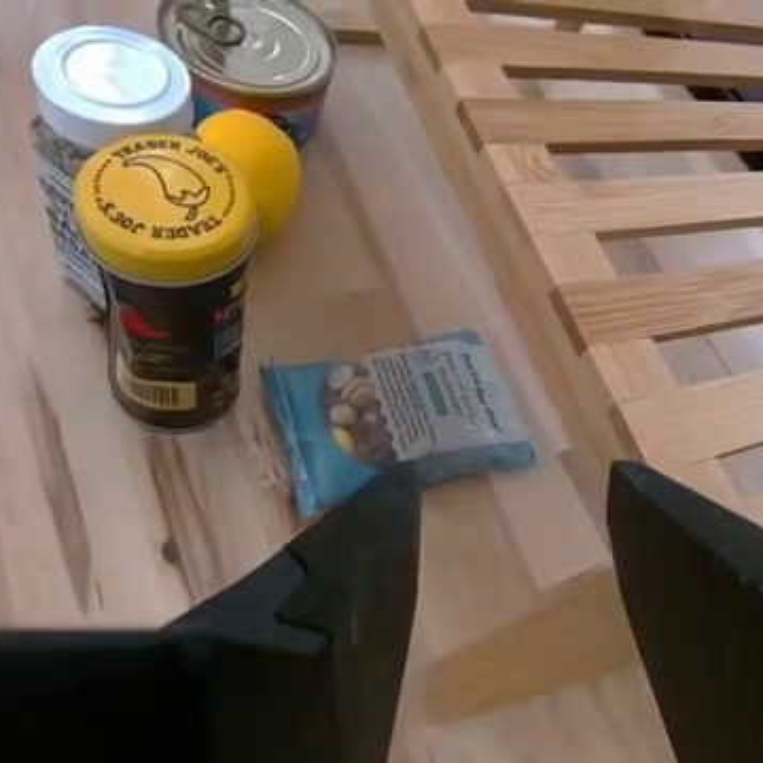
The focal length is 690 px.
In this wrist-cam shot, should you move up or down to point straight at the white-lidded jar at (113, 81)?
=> up
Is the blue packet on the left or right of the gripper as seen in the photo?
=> left
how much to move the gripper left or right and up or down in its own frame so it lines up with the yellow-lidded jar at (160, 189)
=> left 0.095 meters, up 0.039 meters
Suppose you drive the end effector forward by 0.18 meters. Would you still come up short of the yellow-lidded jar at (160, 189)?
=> nope
